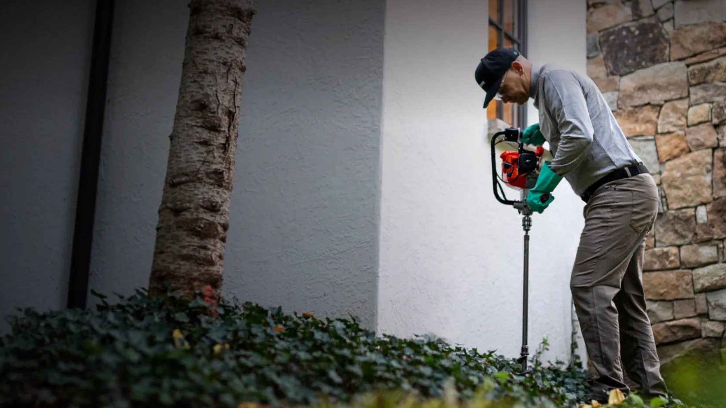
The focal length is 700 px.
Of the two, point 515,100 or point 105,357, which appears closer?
point 105,357

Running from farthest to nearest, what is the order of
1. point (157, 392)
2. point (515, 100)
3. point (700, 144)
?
1. point (700, 144)
2. point (515, 100)
3. point (157, 392)

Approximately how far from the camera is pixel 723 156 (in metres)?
4.70

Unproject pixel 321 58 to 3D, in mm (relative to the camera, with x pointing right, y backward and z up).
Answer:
(-206, -3468, 723)

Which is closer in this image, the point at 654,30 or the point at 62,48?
the point at 62,48

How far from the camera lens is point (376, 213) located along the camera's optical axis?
3.26 m

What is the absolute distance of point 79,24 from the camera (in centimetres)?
369

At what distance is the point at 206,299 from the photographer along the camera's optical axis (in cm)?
253

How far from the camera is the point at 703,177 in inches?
188

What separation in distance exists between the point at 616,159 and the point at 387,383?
1.62 meters

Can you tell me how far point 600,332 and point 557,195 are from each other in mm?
2144

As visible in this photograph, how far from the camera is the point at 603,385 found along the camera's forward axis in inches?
118

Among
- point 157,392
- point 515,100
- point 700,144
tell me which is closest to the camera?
point 157,392

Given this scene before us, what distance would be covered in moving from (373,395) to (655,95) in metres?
4.13

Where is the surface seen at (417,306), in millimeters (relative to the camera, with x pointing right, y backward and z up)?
(273, -3474, -510)

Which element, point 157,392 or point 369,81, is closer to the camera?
point 157,392

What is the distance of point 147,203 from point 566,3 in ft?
11.7

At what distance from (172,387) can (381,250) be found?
1.69 metres

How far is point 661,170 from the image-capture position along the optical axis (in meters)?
4.96

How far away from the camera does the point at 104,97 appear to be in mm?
3647

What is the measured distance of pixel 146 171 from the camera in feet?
11.8

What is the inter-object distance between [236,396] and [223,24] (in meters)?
1.53

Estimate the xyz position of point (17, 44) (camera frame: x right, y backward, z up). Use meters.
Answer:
(-1.76, -3.60, 0.81)
